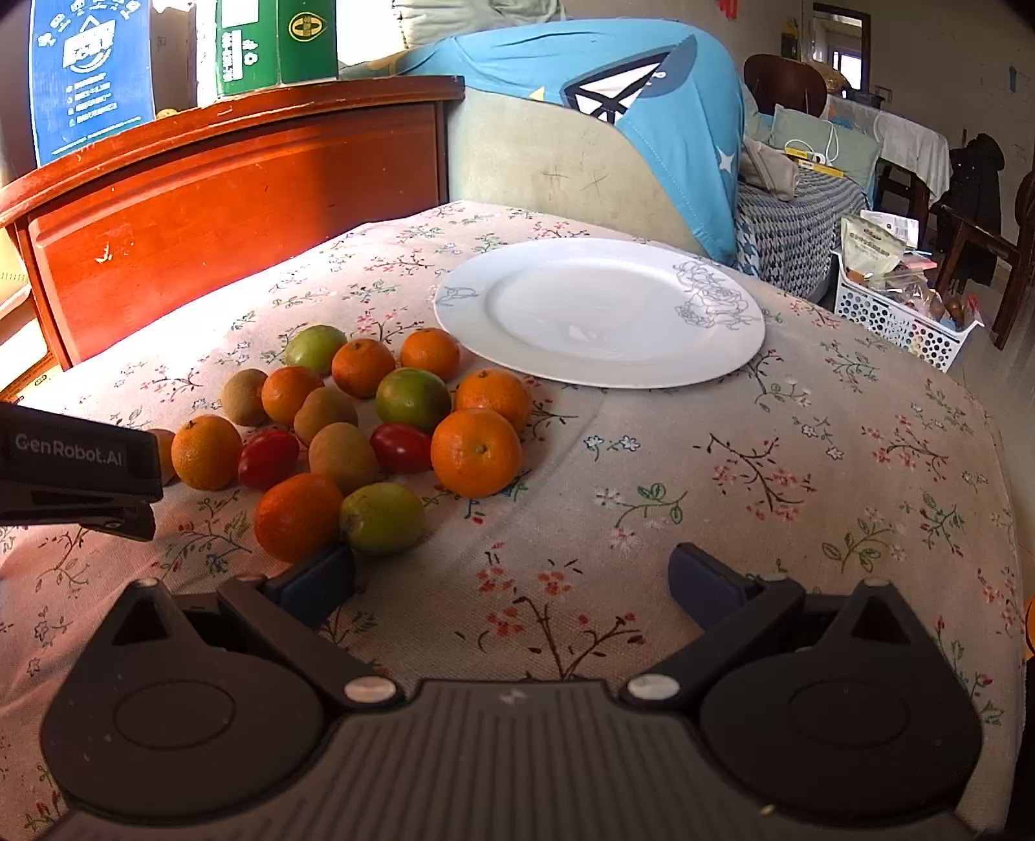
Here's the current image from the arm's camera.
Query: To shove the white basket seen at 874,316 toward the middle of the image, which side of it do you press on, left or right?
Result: Right
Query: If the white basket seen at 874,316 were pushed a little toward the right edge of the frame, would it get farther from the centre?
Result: Yes
